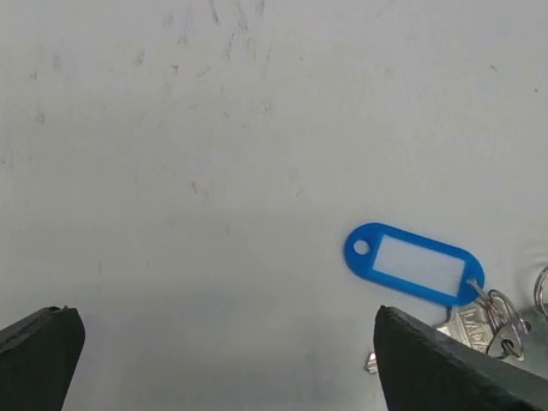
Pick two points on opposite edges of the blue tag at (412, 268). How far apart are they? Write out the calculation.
Actual size ≈ 1.9 cm
Edges: (405, 291), (423, 237)
Size in pixels = √((423 − 405)² + (291 − 237)²) = 57 px
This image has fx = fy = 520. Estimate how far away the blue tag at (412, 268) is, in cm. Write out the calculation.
Distance from the camera = focal length × actual size / size in pixels = 520 × 1.9 / 57 = 17.3 cm
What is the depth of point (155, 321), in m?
0.165
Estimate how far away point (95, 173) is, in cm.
17.7
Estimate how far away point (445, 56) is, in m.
0.186
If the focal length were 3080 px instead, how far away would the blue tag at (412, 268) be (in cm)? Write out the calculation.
Distance from the camera = focal length × actual size / size in pixels = 3080 × 1.9 / 57 = 102.7 cm
